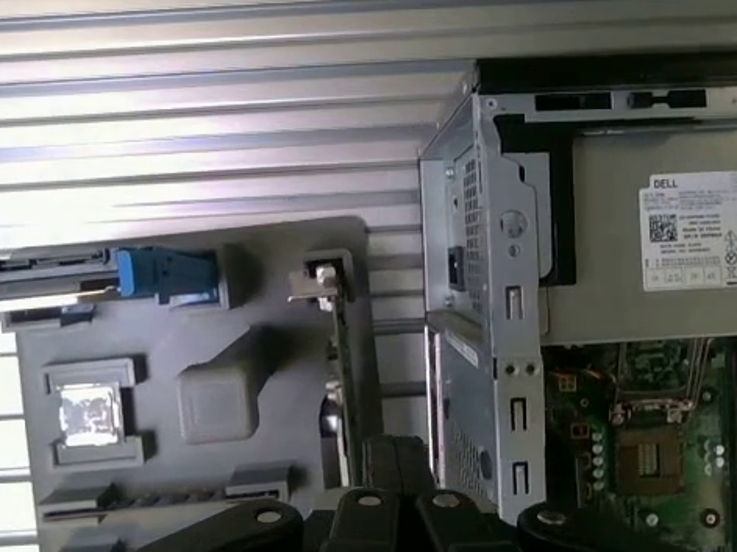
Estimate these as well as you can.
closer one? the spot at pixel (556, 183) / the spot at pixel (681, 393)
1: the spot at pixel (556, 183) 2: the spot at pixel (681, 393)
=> 1
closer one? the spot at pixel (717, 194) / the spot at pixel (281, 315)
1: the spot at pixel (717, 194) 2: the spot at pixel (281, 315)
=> 1
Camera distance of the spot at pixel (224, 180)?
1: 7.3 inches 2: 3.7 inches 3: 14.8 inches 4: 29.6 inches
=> 3
